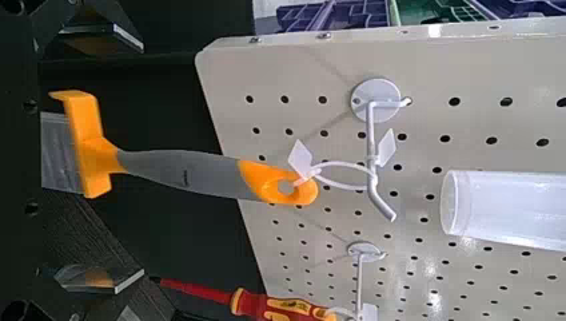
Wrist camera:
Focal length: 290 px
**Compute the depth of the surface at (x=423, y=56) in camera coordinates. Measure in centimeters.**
Somewhere near 17.6 cm.

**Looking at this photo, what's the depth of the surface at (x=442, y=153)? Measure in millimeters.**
Roughly 212 mm.

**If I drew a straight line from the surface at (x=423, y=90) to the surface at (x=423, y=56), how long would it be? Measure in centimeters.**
Close to 2.2 cm.

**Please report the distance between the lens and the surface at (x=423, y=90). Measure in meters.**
0.188 m.

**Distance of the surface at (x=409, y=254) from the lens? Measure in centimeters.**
Roughly 29.2 cm.

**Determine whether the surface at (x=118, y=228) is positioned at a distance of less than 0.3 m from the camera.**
No

